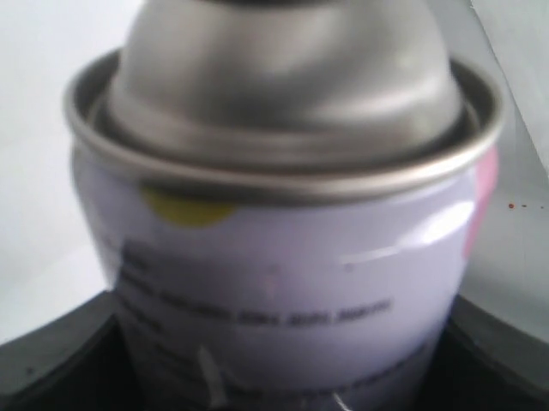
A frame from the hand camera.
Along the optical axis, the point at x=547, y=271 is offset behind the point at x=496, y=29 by 15.1 cm.
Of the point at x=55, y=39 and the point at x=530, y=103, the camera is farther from the point at x=530, y=103.
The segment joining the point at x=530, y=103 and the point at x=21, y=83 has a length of 69.8 cm.
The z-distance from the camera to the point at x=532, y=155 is 69.5 cm.
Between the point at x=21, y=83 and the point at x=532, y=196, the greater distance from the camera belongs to the point at x=532, y=196.
